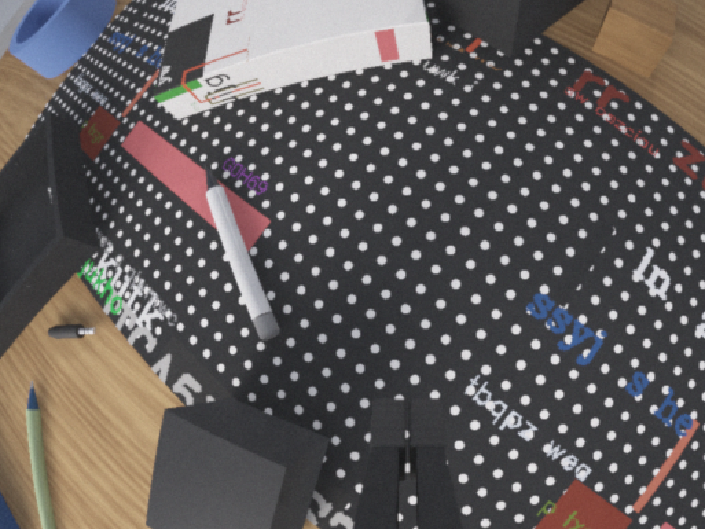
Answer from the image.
1. Is the box at (287, 22) beyond where the jaws end up after a 0.06 m advance along their pointing direction? Answer yes or no.
yes
2. The tray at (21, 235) and the pen at (43, 487), which one is more close to the robot fingers?
the pen
3. How far should the hand move laterally to line up with the box at (287, 22) in meters?
left 0.060 m
